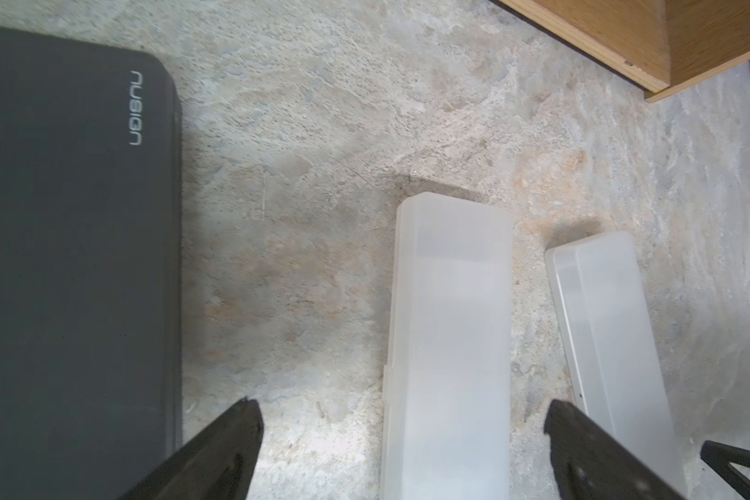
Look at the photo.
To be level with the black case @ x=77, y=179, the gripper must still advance 4 centimeters.
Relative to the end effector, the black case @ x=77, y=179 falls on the left.
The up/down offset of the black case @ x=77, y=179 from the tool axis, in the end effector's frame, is 6 centimeters up.
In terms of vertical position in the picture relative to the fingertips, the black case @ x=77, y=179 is further up.
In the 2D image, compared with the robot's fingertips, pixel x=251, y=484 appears lower.
